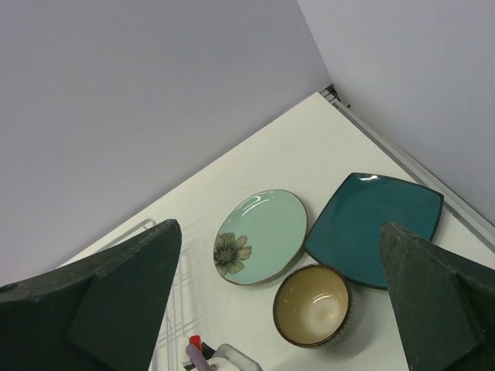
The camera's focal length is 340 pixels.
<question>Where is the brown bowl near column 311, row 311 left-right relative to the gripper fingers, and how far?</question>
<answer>4.1 cm right</answer>
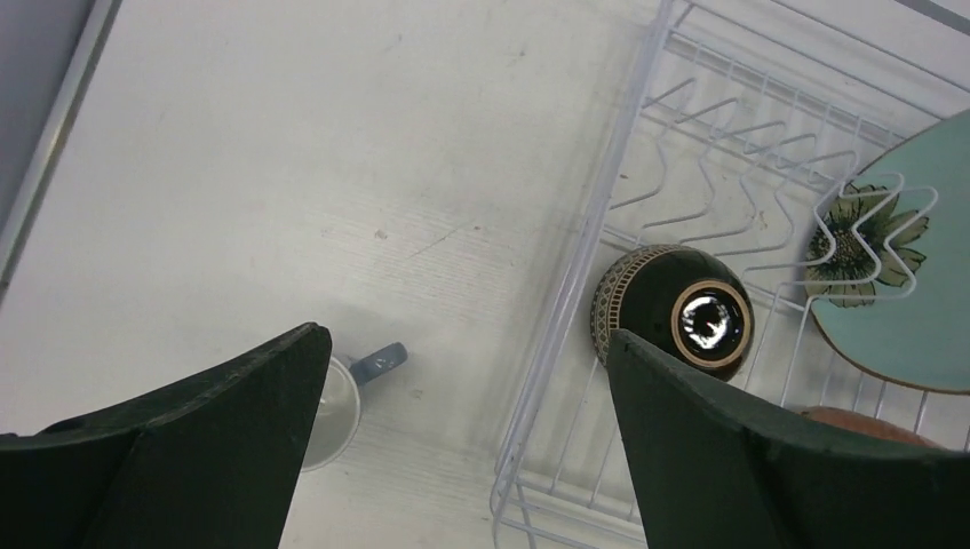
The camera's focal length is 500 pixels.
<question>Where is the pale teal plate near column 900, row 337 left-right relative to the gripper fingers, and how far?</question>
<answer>28.3 cm right</answer>
